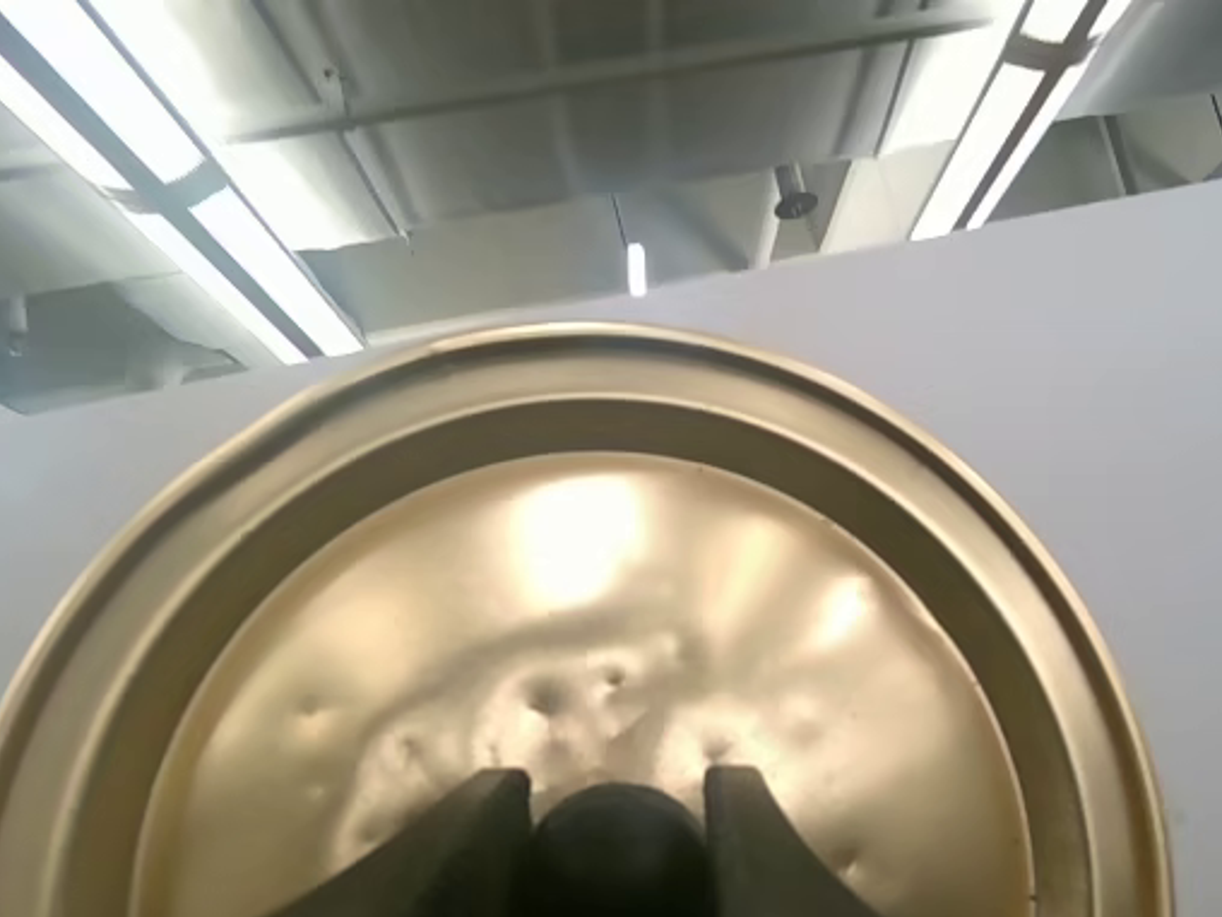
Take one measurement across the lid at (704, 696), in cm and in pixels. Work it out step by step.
True size ~ 15.9 cm
Endpoints: (27, 663), (1132, 718)
Apparent size = sqrt((1132 - 27)**2 + (718 - 663)**2) = 1106 px
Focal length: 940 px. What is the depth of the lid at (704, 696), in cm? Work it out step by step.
Depth = focal length * true size / apparent size = 940 * 15.9 / 1106 = 13.5 cm
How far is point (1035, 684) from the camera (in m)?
0.14
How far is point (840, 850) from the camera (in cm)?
14.2
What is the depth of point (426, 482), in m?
0.15
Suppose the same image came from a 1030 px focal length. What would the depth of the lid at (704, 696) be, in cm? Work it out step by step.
Depth = focal length * true size / apparent size = 1030 * 15.9 / 1106 = 14.8 cm
